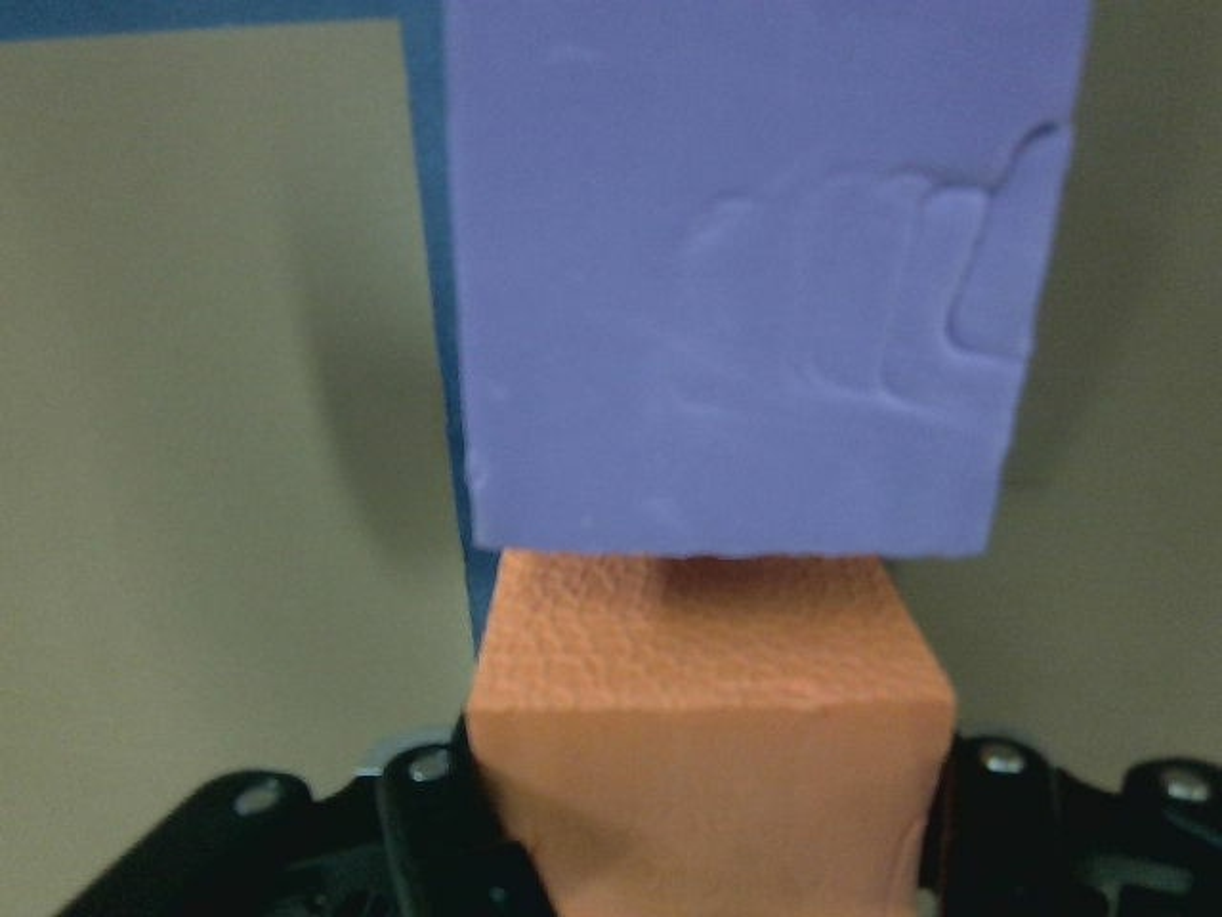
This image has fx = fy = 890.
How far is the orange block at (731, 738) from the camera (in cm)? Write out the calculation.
True size ~ 5.7 cm
Opposite edges: (470, 732), (947, 743)
Size in pixels = sqrt((947 - 470)**2 + (743 - 732)**2) = 477 px
Distance from the camera = focal length * true size / size in pixels = 890 * 5.7 / 477 = 10.6 cm
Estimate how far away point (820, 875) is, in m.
0.114
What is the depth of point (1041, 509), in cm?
16.4
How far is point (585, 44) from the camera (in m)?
0.083
